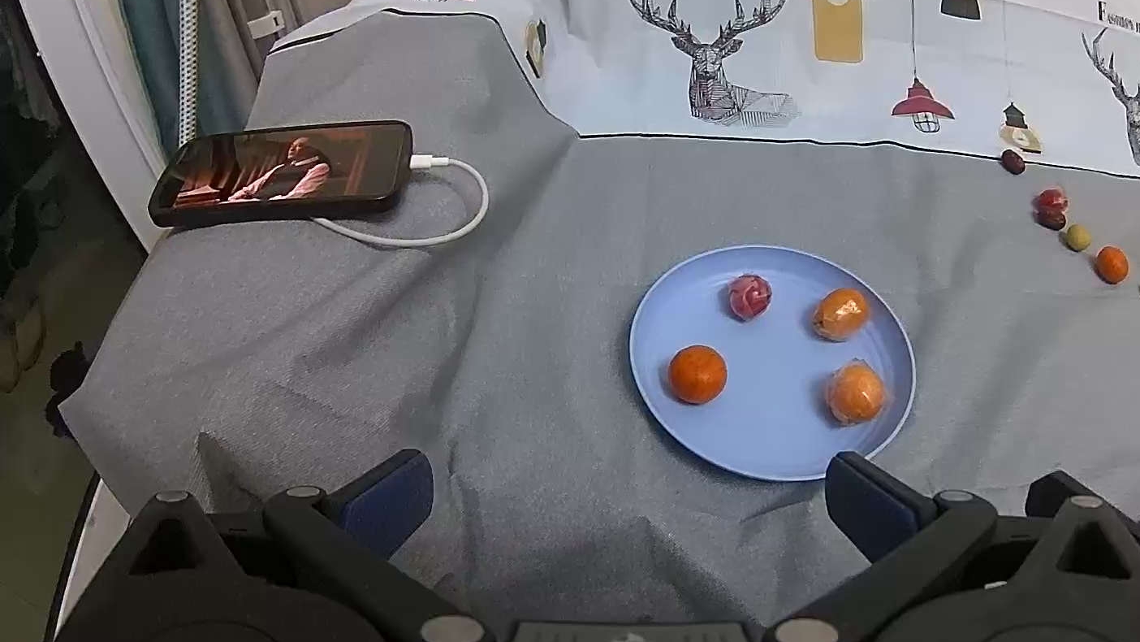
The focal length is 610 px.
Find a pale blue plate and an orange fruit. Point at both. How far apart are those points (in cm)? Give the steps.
Pale blue plate: at (769, 426), depth ≈ 39.3 cm
Orange fruit: at (697, 370), depth ≈ 39.0 cm
Difference across the image ≈ 6.3 cm
Depth difference = 39.3 − 39.0 = 0.3 cm
Total distance = √(difference across the image² + depth difference²) = √(6.3² + 0.3²) = 6.3 cm
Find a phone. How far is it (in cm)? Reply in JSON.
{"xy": [326, 169], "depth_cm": 31.2}
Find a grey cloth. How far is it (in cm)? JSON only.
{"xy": [264, 359], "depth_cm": 22.7}
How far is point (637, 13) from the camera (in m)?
0.651
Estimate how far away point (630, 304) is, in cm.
46.1
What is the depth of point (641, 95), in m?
0.655
